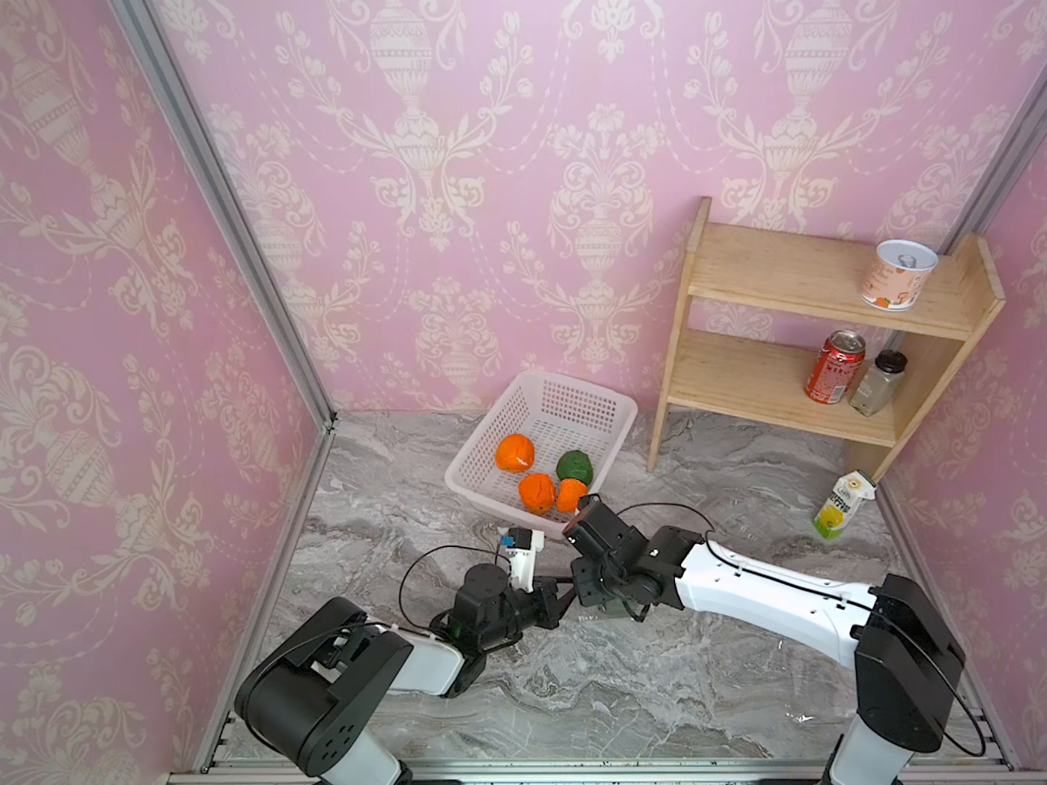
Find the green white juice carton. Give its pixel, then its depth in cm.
(850, 492), 93.5 cm
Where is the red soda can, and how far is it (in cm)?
(830, 376), 89.8 cm
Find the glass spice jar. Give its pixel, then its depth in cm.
(872, 395), 89.8 cm
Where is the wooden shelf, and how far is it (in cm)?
(836, 385), 90.4 cm
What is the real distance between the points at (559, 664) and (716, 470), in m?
0.51
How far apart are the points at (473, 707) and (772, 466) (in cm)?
73.9
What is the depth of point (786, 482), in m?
1.12
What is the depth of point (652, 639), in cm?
90.9
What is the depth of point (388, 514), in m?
1.07
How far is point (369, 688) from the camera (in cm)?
47.1
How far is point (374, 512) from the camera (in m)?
1.07
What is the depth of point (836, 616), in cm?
48.0
